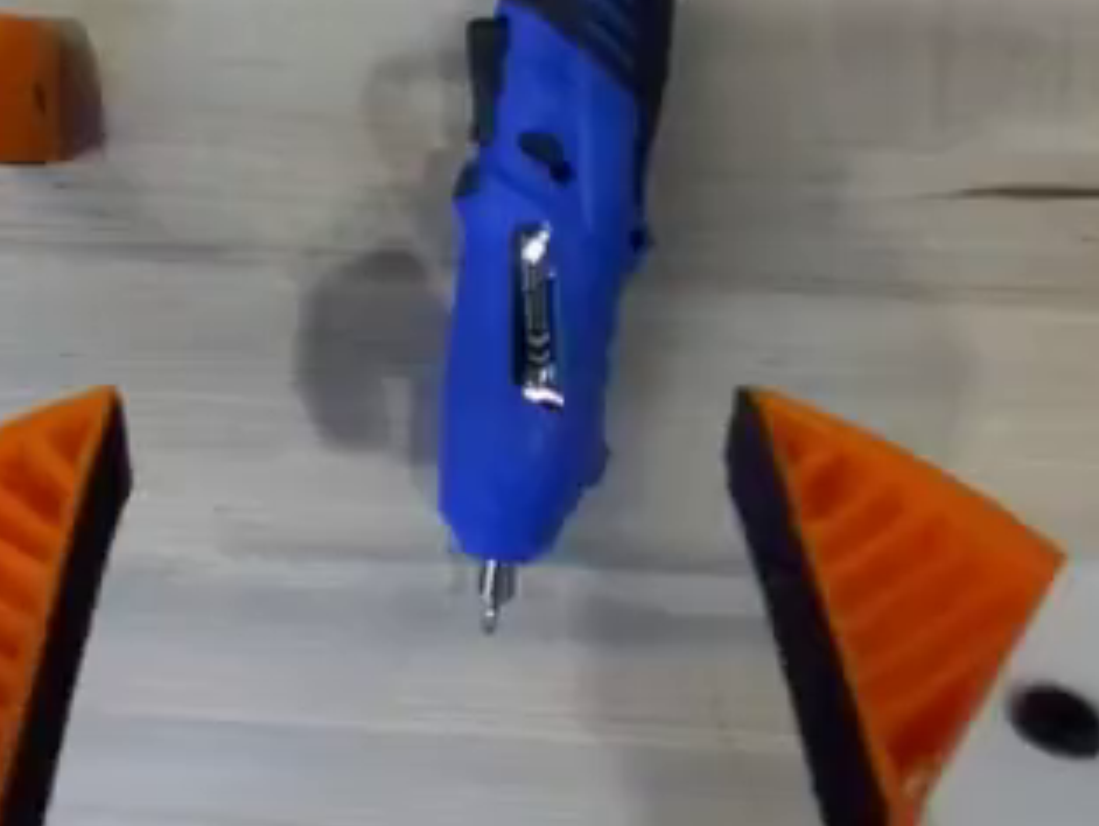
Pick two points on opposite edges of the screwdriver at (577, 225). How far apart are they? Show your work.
Real size ≈ 5.3 cm
Opposite edges: (458, 212), (649, 233)
Size in pixels = sqrt((649 - 458)^2 + (233 - 212)^2) = 192 px
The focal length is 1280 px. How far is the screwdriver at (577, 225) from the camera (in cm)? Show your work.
Depth = focal length * real size / size in pixels = 1280 * 5.3 / 192 = 35.3 cm
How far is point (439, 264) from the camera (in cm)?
38.3
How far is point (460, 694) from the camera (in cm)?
40.7
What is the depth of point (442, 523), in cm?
39.8
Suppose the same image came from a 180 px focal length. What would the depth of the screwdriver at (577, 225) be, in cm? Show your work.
Depth = focal length * real size / size in pixels = 180 * 5.3 / 192 = 5.0 cm
